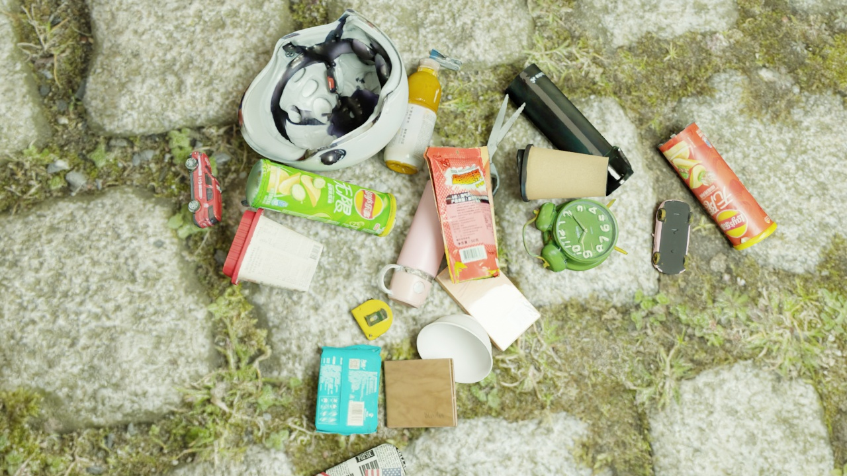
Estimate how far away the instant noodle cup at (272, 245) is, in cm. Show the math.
Edge pixels: (232, 240), (315, 271)
Physical size parallel to the image plane ≈ 13.2 cm
Size in the image = √((315 − 232)² + (271 − 240)²) = 89 px
Focal length ≈ 610 px
Depth = focal length × physical size / size in the image = 610 × 13.2 / 89 = 90.5 cm
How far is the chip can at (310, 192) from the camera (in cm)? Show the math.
Edge pixels: (247, 180), (396, 214)
Physical size parallel to the image plane ≈ 22.7 cm
Size in the image = √((396 − 247)² + (214 − 180)²) = 153 px
Depth = focal length × physical size / size in the image = 610 × 22.7 / 153 = 90.5 cm
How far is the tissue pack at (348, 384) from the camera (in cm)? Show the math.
Edge pixels: (349, 345), (349, 434)
Physical size parallel to the image plane ≈ 13.3 cm
Size in the image = 434 − 345 = 89 px
Depth = focal length × physical size / size in the image = 610 × 13.3 / 89 = 91.2 cm
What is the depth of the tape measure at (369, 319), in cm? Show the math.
Edge pixels: (365, 301), (384, 333)
Physical size parallel to the image plane ≈ 5.8 cm
Size in the image = √((384 − 365)² + (333 − 301)²) = 37 px
Depth = focal length × physical size / size in the image = 610 × 5.8 / 37 = 95.6 cm
